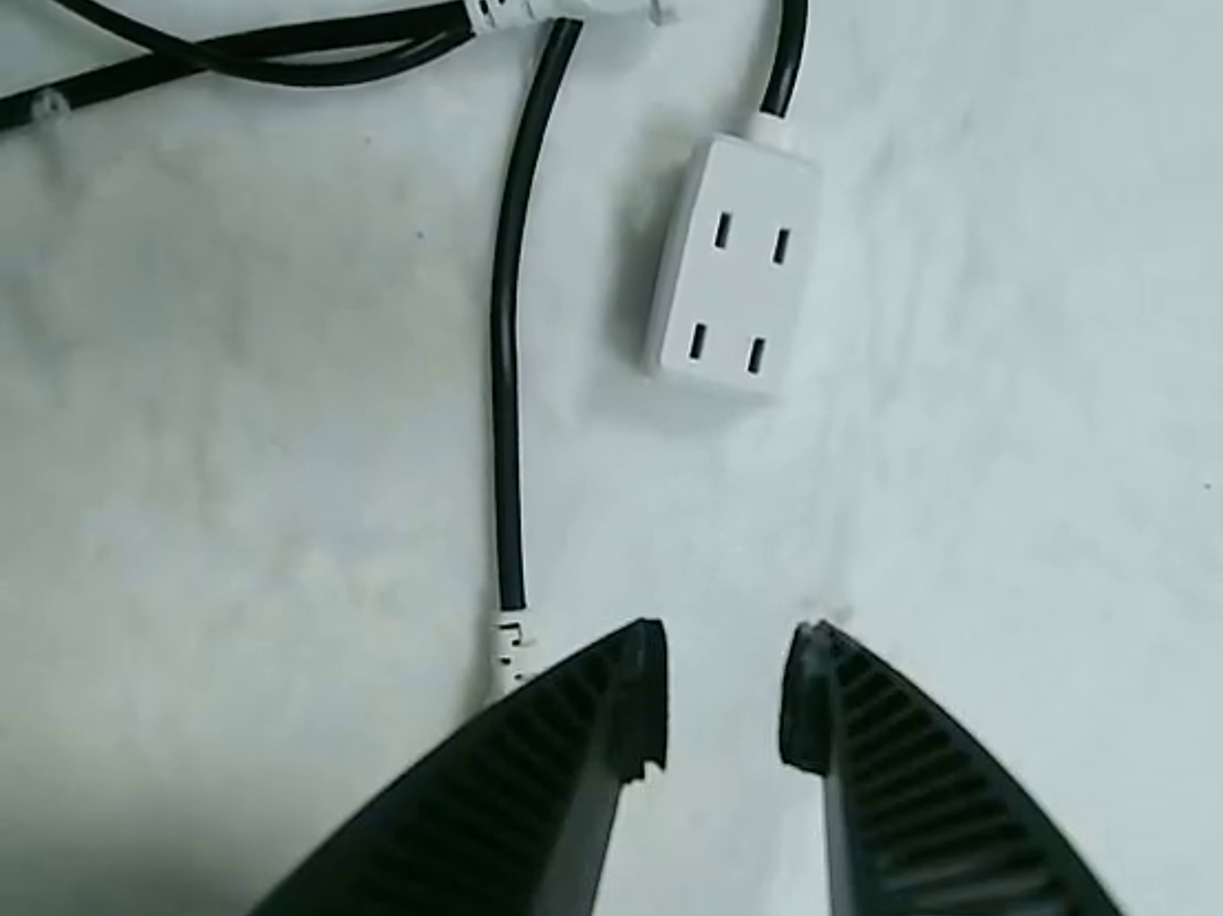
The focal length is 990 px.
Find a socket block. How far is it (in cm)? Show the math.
Location: (727, 263)
Opposite edges: (710, 383), (758, 147)
Size in the image = sqrt((758 - 710)**2 + (383 - 147)**2) = 241 px
Real size ~ 4.6 cm
Distance = focal length * real size / size in the image = 990 * 4.6 / 241 = 18.9 cm
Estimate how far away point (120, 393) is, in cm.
20.0
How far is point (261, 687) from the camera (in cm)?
21.1
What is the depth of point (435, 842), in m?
0.093
